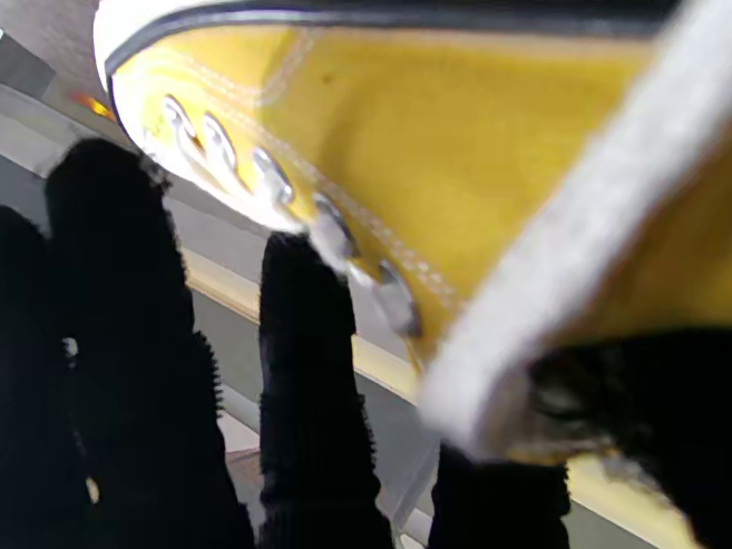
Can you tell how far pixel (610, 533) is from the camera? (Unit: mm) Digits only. 419
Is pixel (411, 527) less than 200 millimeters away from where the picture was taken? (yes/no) no
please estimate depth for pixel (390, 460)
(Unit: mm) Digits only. 448
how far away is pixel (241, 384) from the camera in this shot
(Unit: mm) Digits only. 474
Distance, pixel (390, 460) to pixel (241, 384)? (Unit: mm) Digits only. 128
